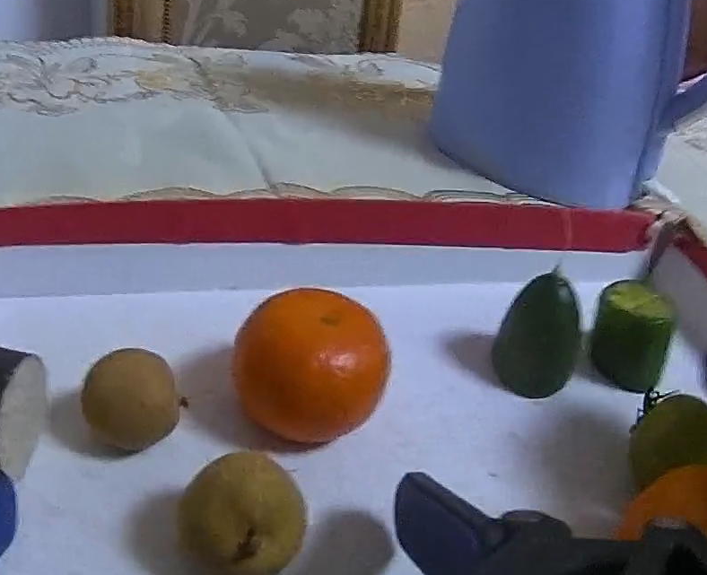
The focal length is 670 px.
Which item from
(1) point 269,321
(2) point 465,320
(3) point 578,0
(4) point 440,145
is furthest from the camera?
(4) point 440,145

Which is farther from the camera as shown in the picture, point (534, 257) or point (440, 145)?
point (440, 145)

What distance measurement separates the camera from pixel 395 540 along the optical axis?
0.535 feet

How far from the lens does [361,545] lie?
16.0 centimetres

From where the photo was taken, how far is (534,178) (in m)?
0.379

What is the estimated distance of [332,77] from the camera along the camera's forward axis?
0.509 meters

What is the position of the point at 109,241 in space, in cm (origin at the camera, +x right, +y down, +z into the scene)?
(-8.2, -1.6, 21.7)

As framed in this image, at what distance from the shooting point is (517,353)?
219 mm

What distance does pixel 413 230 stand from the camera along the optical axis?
25.5 centimetres

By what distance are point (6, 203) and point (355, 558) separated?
22.0 centimetres

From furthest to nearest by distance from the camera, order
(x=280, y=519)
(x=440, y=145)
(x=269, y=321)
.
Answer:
(x=440, y=145) → (x=269, y=321) → (x=280, y=519)

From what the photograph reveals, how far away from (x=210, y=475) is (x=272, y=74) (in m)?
0.404

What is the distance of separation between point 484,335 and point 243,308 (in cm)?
8.9

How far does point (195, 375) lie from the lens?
19.8cm

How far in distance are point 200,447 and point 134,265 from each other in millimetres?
78

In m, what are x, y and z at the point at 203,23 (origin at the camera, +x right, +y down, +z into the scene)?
(-0.176, -0.333, 0.780)

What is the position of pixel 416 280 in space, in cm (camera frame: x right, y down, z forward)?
(2.5, -0.3, 26.2)

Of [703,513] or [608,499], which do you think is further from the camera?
[608,499]

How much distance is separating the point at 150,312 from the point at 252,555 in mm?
111

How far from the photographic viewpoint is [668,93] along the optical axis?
36.0 centimetres

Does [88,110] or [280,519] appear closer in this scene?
[280,519]

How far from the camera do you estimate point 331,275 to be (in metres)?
0.249

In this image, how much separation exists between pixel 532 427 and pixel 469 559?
0.106 metres
